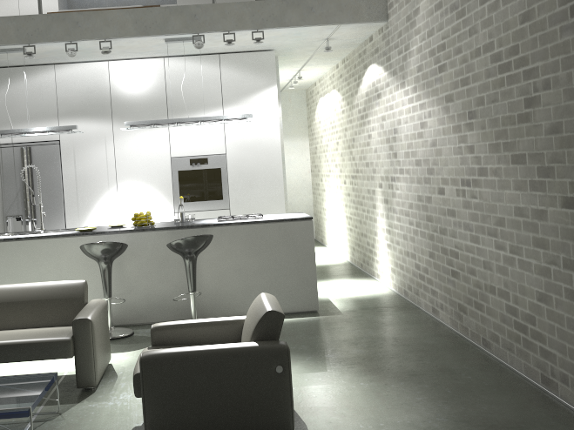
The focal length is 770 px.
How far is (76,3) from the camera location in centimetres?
1223

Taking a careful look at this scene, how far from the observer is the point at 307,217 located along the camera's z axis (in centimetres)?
795

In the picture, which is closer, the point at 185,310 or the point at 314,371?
the point at 314,371

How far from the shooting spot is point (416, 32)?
286 inches

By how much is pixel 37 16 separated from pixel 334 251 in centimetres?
685

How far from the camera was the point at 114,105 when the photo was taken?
31.3 ft

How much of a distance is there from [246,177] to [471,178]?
414 cm

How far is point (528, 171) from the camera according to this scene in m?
5.02

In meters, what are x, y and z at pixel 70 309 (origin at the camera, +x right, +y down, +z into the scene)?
(-1.72, 0.75, 6.05)

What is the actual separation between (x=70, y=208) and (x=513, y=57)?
618cm

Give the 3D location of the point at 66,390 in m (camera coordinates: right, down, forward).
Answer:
(-1.60, 1.28, 5.58)

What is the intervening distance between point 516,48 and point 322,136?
8.64 m

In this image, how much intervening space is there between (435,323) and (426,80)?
221 centimetres

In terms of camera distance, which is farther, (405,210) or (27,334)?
(405,210)

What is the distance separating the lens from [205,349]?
4.29 metres

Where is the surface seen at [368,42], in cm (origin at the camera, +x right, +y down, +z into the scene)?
(99, -209, 934)

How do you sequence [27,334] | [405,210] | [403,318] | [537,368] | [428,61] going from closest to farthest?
[537,368] < [27,334] < [428,61] < [403,318] < [405,210]

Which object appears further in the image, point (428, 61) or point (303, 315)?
point (303, 315)

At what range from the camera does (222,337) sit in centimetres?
507

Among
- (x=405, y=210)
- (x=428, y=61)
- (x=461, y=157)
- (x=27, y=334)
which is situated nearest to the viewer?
(x=27, y=334)

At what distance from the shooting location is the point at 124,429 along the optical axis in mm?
4663

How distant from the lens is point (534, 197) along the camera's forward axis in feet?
16.3

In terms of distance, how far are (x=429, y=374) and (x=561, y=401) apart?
38.5 inches
